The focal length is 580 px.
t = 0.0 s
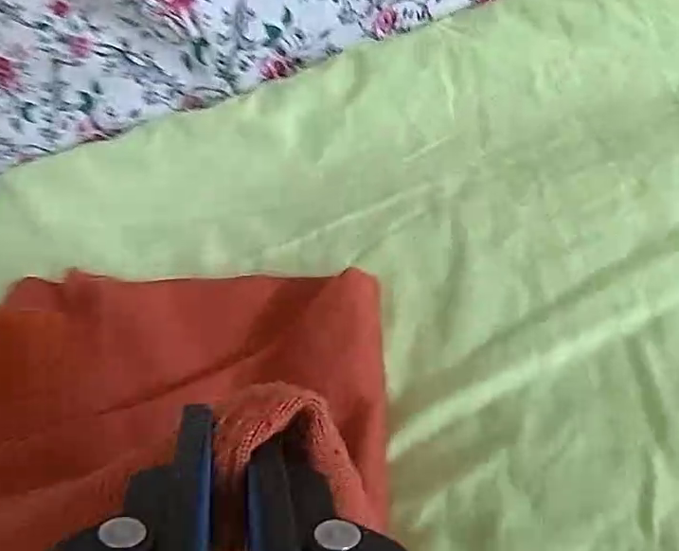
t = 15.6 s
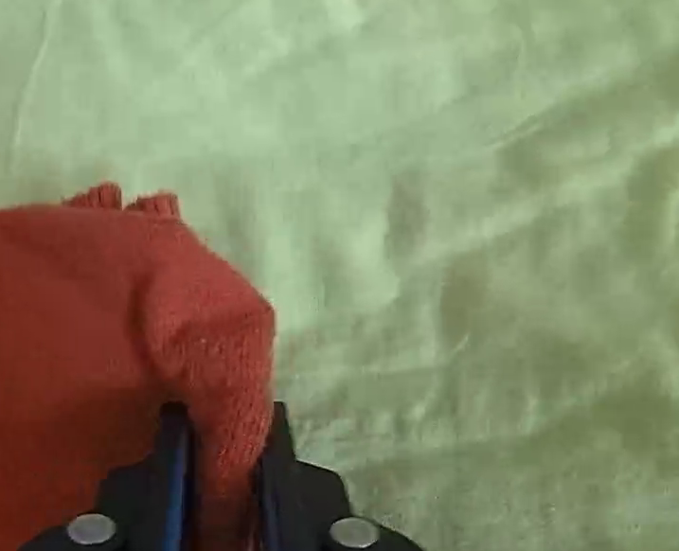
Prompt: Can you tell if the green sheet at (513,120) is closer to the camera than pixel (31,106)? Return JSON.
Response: {"answer": true}

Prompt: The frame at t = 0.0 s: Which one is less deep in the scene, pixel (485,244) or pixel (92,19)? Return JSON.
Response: {"answer": "pixel (485,244)"}

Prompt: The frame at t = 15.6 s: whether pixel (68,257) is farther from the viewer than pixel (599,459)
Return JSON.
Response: {"answer": true}

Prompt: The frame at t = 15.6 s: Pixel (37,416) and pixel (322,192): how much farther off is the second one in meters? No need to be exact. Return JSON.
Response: {"answer_m": 0.04}

